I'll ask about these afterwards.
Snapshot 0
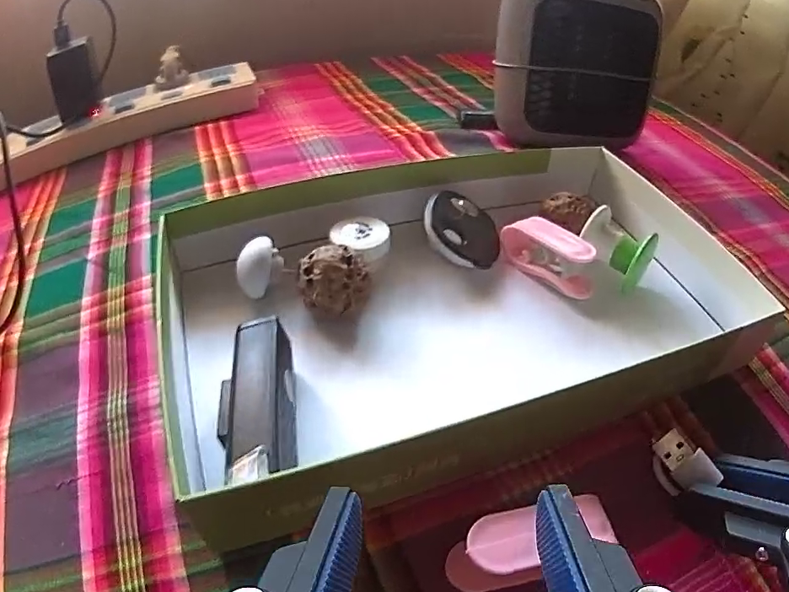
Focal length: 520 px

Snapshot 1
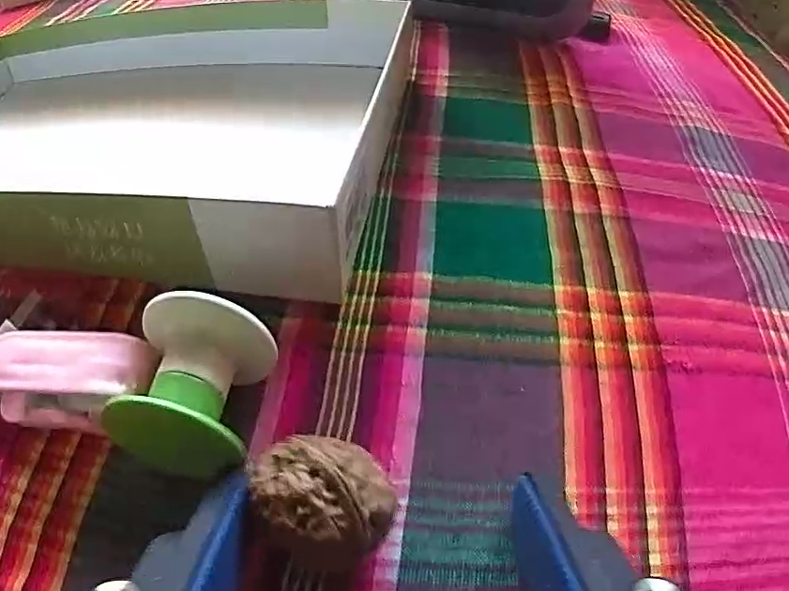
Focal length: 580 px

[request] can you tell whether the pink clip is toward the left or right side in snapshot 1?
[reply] Left.
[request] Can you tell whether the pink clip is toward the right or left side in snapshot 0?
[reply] Right.
